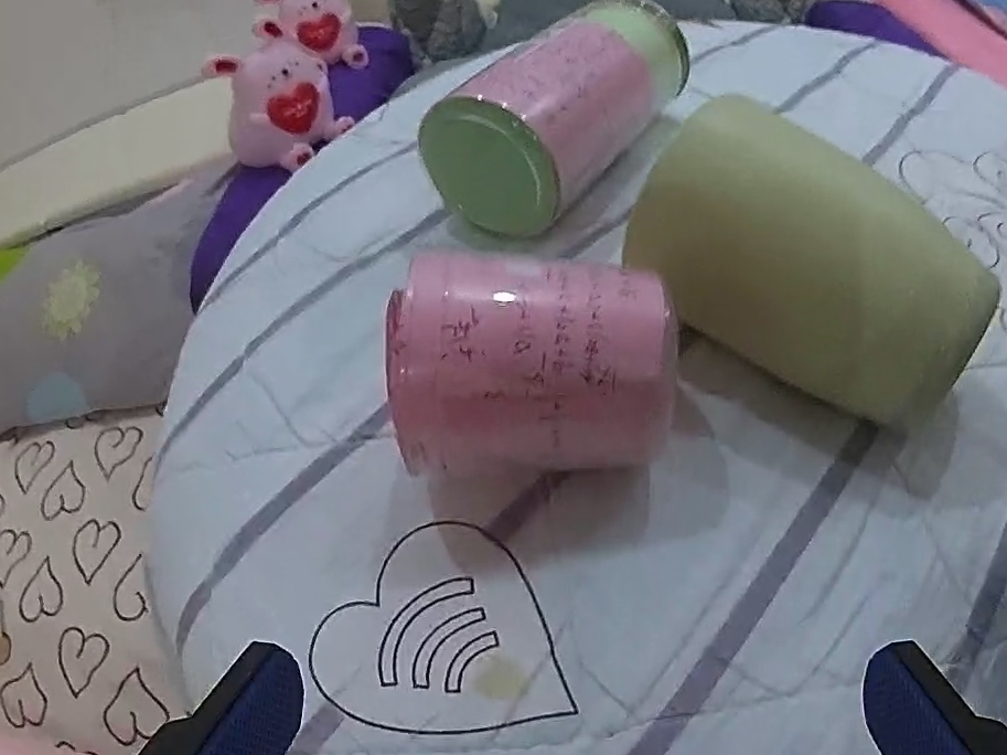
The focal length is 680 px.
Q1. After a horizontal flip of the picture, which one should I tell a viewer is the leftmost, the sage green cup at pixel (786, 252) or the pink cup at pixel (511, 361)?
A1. the sage green cup

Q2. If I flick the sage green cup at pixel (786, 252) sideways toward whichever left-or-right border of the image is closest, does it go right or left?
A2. right

